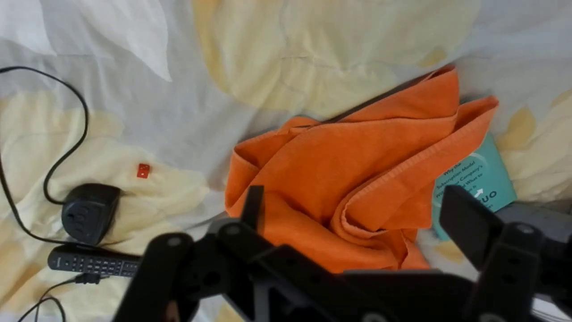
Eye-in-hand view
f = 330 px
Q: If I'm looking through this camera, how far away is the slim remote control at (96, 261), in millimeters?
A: 526 millimeters.
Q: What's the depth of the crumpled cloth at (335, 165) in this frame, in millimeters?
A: 506 millimeters.
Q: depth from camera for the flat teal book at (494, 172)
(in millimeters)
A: 587 millimeters.
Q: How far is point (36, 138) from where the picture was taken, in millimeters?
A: 458 millimeters.
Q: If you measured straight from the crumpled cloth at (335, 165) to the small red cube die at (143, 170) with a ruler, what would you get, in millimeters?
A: 291 millimeters.
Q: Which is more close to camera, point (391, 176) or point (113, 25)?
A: Point (113, 25).
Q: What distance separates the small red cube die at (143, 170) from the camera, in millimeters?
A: 492 millimeters.
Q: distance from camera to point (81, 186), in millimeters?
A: 489 millimeters.
